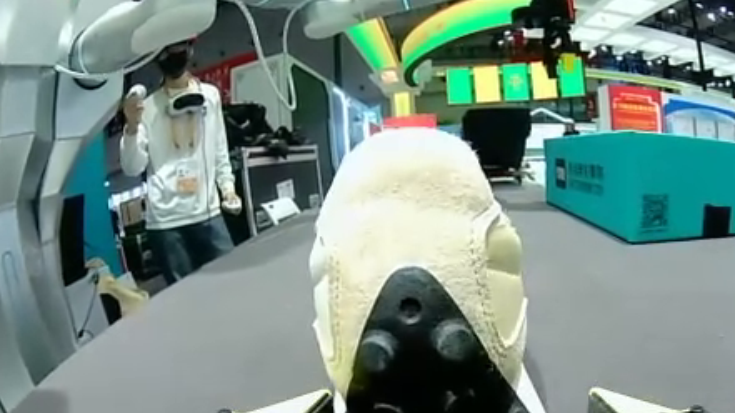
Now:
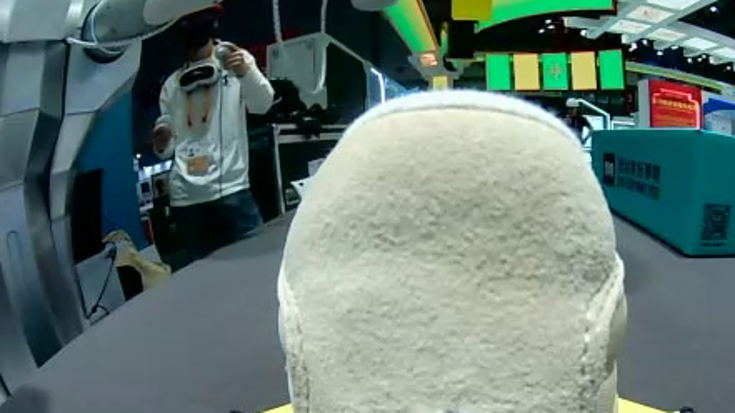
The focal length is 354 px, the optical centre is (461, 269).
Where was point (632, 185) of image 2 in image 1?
[581, 186]
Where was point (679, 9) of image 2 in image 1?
[637, 13]
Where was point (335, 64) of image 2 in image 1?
[299, 84]
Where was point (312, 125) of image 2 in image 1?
[279, 147]
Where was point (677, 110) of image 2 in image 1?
[637, 113]
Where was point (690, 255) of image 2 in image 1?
[633, 242]
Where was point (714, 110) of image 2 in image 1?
[675, 111]
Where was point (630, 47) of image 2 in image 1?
[590, 54]
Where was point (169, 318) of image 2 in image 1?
[168, 323]
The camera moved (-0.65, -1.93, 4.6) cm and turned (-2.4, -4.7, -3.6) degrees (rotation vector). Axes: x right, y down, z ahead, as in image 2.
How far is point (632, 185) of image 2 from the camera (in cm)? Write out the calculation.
In image 1: (581, 186)
Lens distortion: too large to triangulate
Estimated depth: about 46.3 cm
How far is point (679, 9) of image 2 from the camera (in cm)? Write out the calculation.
In image 1: (637, 13)
Lens distortion: too large to triangulate
Estimated depth: about 392.9 cm
